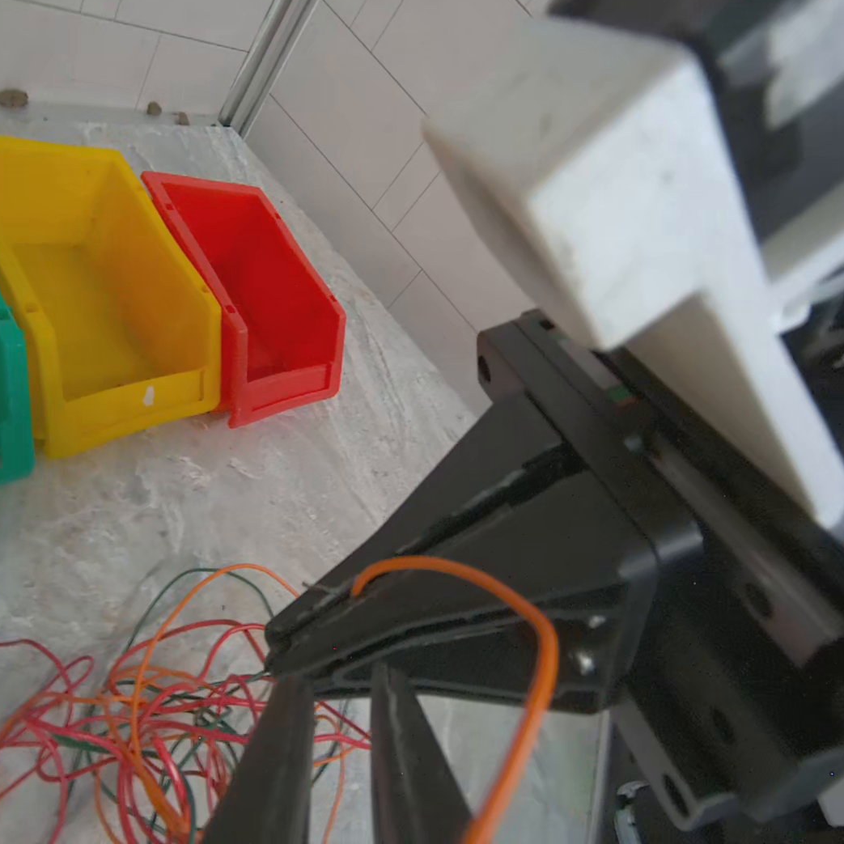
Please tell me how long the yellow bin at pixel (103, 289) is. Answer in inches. roughly 7.0 in
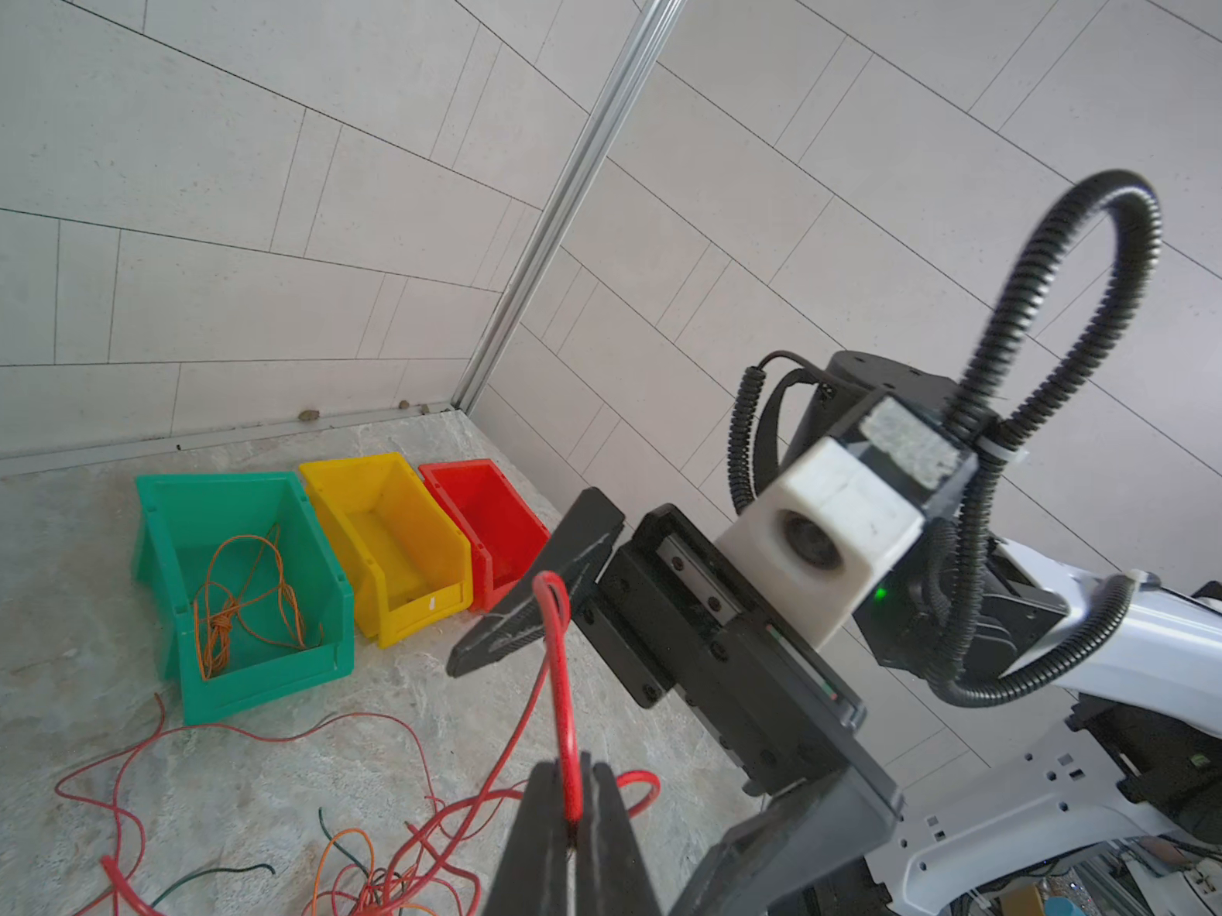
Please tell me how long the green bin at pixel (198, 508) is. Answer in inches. roughly 7.1 in
